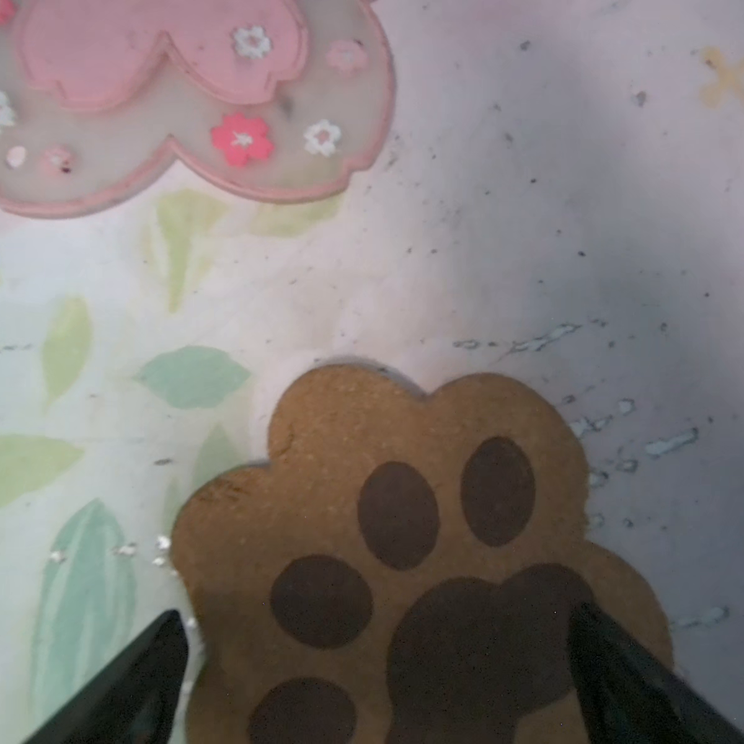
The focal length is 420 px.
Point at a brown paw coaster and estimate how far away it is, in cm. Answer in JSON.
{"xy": [389, 564], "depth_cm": 10.7}
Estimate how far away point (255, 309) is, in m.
0.111
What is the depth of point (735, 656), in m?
0.114
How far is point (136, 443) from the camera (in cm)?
10.7
